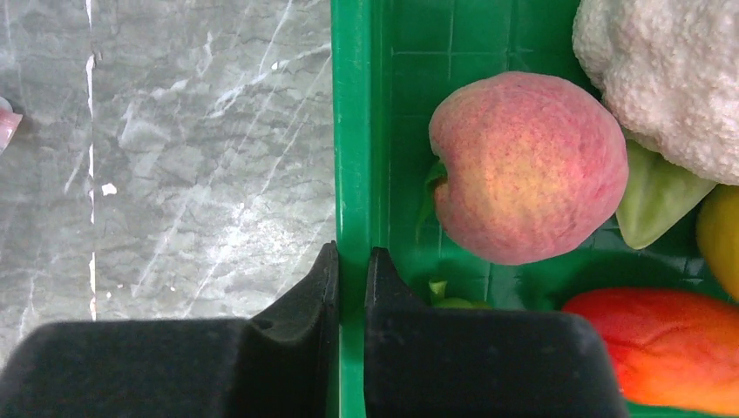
- What's the distance from my viewpoint to the cauliflower seen at 671,78? Round it. Say it as you would aloud.
- five inches
- depth from camera for point 166,315
Round it. Say it as you would aloud.
- eight inches
- distance camera point 707,334
Round it. Say it as you would aloud.
- six inches
- How far apart are point 254,289 and the cauliflower seen at 671,78 in real space, point to point? Round it. Say it as you would aloud.
- eight inches
- does point 428,158 sit further than 10 inches away from the lens
- no
- between point 57,60 and point 366,183 which is further from camera
- point 57,60
